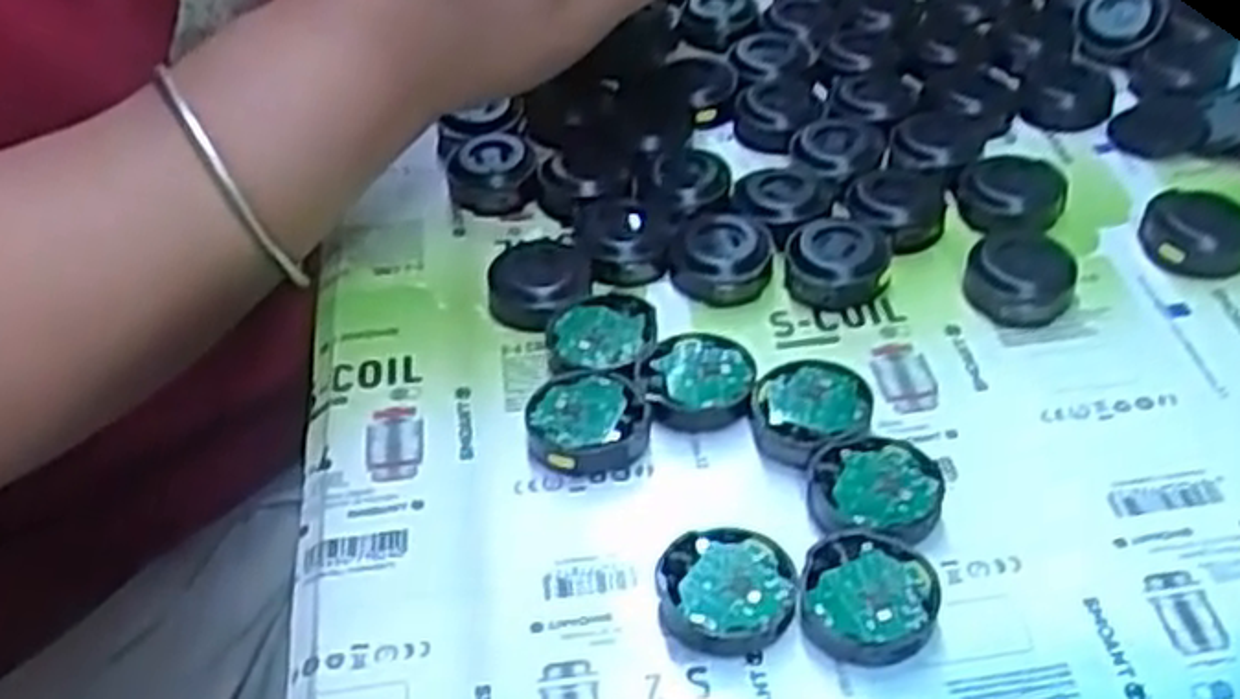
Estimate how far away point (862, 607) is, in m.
0.287
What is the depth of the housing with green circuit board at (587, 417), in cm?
34.1
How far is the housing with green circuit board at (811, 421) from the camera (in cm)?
33.8
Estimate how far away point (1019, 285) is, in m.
0.367
